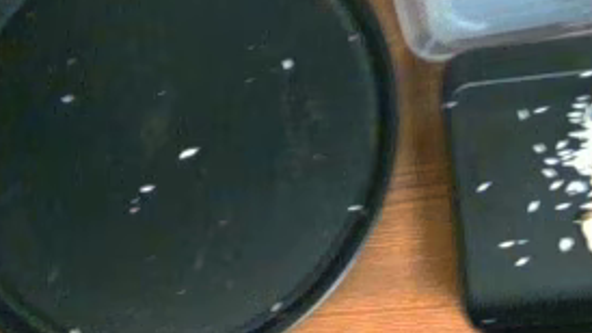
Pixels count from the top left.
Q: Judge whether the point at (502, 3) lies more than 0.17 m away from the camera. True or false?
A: true
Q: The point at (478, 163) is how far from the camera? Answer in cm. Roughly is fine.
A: 47 cm or so.
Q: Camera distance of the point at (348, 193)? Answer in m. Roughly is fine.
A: It's 0.48 m away.
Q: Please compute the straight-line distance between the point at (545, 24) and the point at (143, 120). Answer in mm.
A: The distance is about 294 mm.
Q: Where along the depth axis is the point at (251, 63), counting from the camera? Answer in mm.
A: I'd say 522 mm.
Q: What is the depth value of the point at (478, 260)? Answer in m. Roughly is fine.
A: Depth: 0.46 m.
